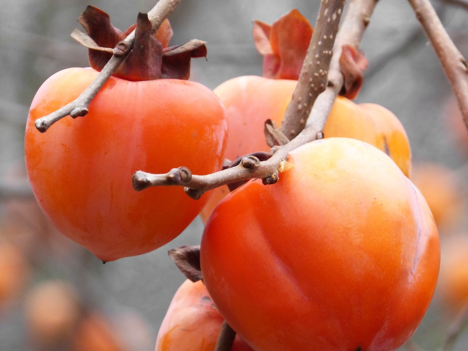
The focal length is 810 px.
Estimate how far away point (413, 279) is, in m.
0.25
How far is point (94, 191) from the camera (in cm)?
26.0
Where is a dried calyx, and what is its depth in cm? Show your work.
Location: (142, 51)
Edge pixels: (73, 31), (205, 56)
Size in pixels = sqrt((205 - 73)^2 + (56 - 31)^2) = 134 px
Real size ≈ 4.6 cm
Distance = focal length * real size / size in pixels = 810 * 4.6 / 134 = 27.8 cm
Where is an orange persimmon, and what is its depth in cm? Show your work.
Location: (124, 149)
Edge pixels: (86, 246), (169, 27)
Size in pixels = sqrt((169 - 86)^2 + (246 - 27)^2) = 234 px
Real size ≈ 7.6 cm
Distance = focal length * real size / size in pixels = 810 * 7.6 / 234 = 26.3 cm
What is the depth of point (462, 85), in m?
0.31
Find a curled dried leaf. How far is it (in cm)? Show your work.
Location: (283, 44)
Edge pixels: (275, 78), (291, 9)
Size in pixels = sqrt((291 - 275)^2 + (78 - 9)^2) = 71 px
Real size ≈ 3.1 cm
Distance = focal length * real size / size in pixels = 810 * 3.1 / 71 = 35.4 cm
